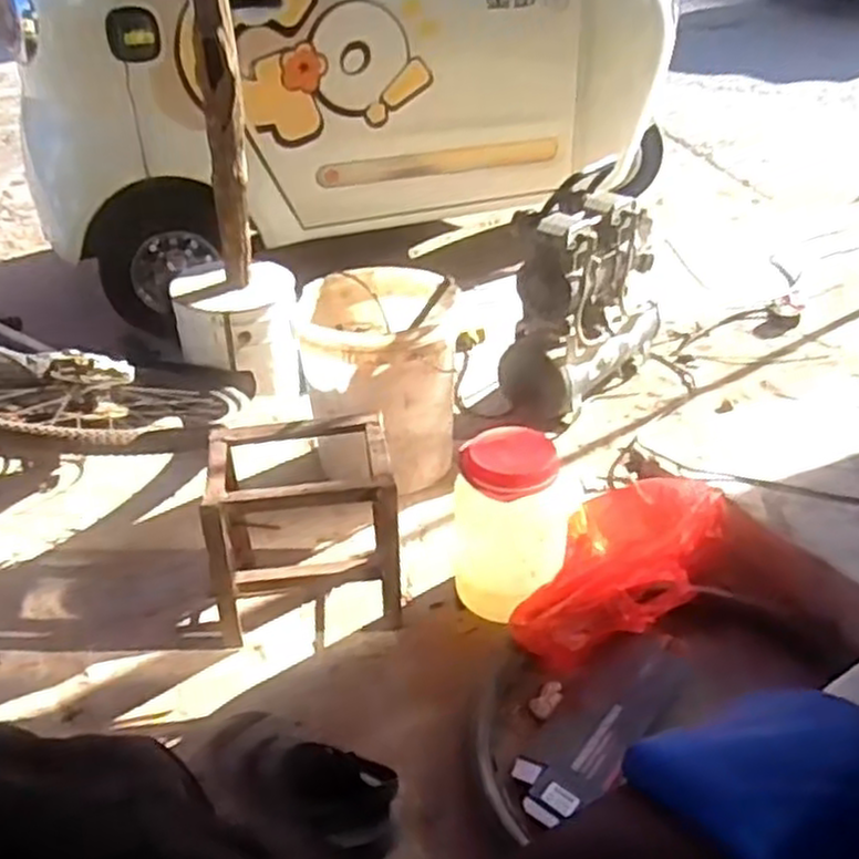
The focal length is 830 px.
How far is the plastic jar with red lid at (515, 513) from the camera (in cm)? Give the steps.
Opposite edges: (506, 426), (506, 622)
True span ≈ 29.1 cm
Span in pixels = 622 - 426 = 196 px
Distance = focal length · true span / span in pixels = 830 · 29.1 / 196 = 123.2 cm
